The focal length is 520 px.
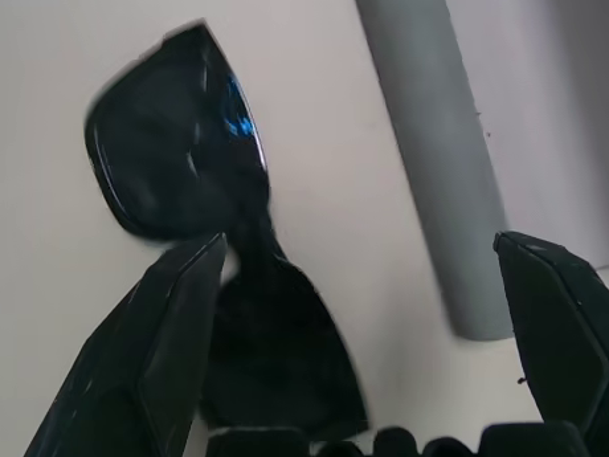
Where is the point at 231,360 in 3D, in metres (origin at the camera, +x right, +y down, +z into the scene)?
(-0.025, 0.044, 0.178)

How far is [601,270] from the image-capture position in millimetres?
247

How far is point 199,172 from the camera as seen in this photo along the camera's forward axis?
0.561 feet

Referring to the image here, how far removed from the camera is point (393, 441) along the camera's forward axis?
6.2cm

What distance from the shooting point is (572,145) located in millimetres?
232

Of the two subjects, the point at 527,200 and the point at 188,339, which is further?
the point at 527,200

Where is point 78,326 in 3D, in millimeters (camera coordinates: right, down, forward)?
(-70, 30, 162)

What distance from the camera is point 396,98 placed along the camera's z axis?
19.7 cm

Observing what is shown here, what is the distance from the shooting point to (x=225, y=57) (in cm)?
17.8

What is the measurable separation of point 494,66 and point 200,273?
0.565ft

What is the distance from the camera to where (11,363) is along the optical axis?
0.510 ft

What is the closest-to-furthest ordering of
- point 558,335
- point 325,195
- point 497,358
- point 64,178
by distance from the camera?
point 558,335
point 64,178
point 325,195
point 497,358

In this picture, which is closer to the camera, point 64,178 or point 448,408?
point 64,178

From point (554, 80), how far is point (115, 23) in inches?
7.24

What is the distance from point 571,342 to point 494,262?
0.324ft

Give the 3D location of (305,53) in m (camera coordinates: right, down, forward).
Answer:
(0.000, -0.065, 0.190)

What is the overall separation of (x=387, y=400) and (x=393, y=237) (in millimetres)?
63

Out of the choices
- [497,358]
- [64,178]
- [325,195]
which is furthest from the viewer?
[497,358]

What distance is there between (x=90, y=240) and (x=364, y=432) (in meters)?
0.120

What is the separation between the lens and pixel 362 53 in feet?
0.654

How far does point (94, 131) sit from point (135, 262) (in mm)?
43

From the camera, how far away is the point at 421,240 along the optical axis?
0.209m

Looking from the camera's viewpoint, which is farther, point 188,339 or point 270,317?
point 270,317
